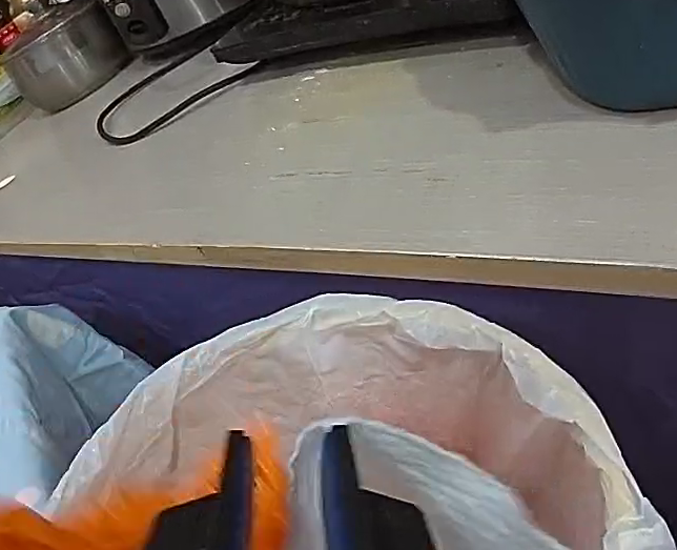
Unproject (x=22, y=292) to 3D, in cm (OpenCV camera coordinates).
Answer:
(-43.1, 2.3, 81.9)

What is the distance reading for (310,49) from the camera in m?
0.516

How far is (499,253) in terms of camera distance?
27.6 centimetres

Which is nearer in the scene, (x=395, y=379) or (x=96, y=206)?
(x=395, y=379)

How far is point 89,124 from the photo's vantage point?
0.704 metres

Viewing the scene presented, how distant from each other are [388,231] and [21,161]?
1.951 ft

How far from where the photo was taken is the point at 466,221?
0.302 meters

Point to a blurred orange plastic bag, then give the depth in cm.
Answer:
[39,548], 16.1 cm

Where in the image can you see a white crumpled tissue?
(438, 490)

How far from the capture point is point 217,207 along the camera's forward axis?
0.411 meters

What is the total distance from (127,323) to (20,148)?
0.993 ft

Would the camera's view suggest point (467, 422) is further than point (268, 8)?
No

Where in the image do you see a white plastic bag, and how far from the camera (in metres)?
(491, 343), 0.255 metres

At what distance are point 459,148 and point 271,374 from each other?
15.8cm

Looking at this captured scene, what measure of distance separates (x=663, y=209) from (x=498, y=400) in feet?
0.358

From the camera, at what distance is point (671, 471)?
0.468m

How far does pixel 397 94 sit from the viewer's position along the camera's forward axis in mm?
431

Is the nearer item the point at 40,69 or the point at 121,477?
the point at 121,477

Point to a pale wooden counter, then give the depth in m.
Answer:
(491, 196), 0.308 m

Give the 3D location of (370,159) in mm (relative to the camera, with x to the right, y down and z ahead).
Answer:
(19, -68, 379)

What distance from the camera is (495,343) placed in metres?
0.254
